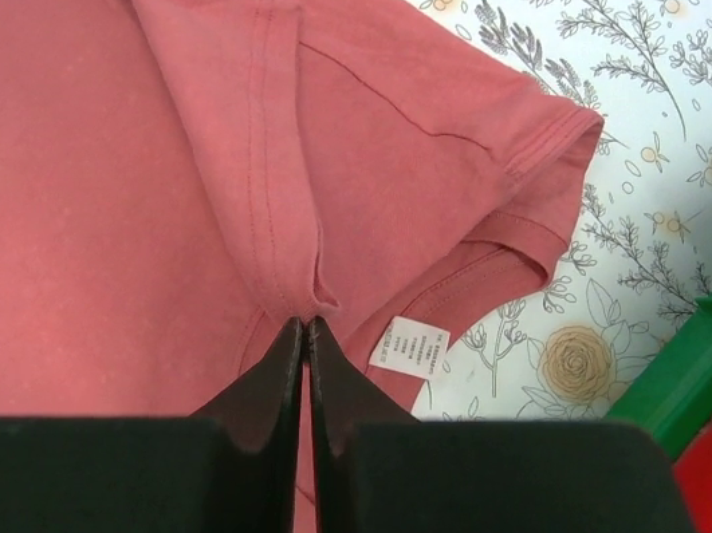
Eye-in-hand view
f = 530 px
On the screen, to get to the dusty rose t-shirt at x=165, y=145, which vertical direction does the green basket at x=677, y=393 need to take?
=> Up
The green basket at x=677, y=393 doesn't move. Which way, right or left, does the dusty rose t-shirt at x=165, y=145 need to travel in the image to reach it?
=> Right
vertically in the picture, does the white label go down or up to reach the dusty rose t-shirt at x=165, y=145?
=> Up
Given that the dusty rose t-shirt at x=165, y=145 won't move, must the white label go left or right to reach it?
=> Left
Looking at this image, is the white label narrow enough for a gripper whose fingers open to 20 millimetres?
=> No
